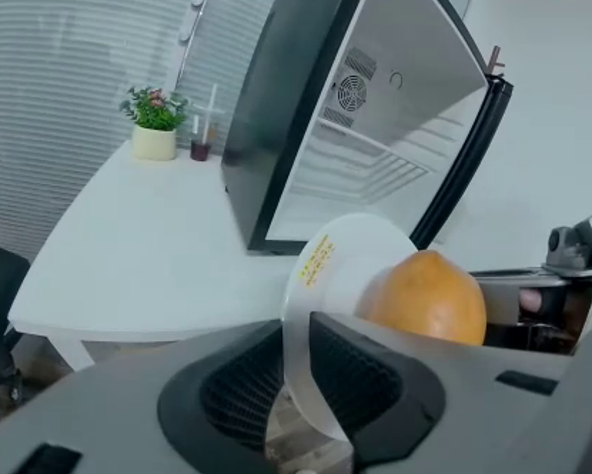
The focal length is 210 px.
Next: depth of the point at (367, 227) minus depth of the point at (341, 389). (in cm) -> 4.9 centimetres
how far behind the point at (169, 356), depth-wise, is the point at (119, 169)? (in cm) -> 30.4 centimetres
Estimate the distance between the camera and the point at (167, 110). (in cm) -> 42.5 centimetres
How far away from the viewer does the point at (475, 160) sit? (in cm) -> 36.1 centimetres
Estimate the camera's range to the point at (290, 324). (in cm) -> 11.5 centimetres
